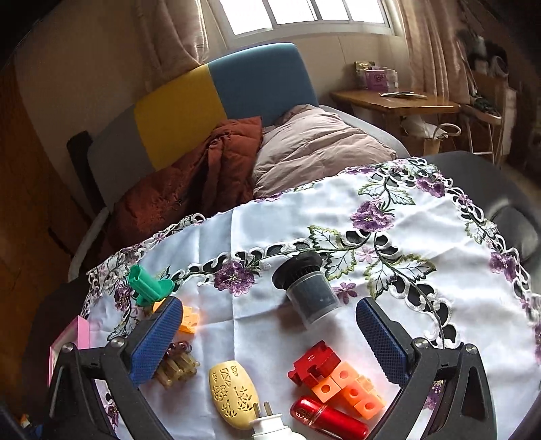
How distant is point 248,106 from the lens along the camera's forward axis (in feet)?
2.27

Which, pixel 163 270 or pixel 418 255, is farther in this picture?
pixel 163 270

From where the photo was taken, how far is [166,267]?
320mm

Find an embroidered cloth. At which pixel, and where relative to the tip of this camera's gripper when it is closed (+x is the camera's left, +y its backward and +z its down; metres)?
[389, 257], offset (-0.146, -0.094, -0.011)

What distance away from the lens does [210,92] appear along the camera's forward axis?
0.65 m

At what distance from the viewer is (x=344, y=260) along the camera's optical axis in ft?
0.80

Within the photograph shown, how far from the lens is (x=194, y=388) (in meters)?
0.17

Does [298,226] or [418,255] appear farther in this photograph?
[298,226]

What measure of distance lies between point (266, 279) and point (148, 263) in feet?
0.79

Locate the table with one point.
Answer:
(507, 190)

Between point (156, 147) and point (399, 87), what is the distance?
1388mm

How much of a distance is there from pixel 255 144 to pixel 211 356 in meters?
0.54

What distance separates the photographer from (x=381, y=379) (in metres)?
0.14

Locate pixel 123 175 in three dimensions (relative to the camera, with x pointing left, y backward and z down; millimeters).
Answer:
(677, -763, -284)

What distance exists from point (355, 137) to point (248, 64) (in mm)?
550

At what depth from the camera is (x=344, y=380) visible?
5.35 inches

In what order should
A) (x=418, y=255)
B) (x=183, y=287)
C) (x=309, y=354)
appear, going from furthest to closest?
(x=183, y=287)
(x=418, y=255)
(x=309, y=354)

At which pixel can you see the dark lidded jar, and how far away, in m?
(309, 288), 0.188 m

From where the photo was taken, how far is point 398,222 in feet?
0.82

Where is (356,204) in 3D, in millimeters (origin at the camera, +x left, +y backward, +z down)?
(-134, -298, -49)
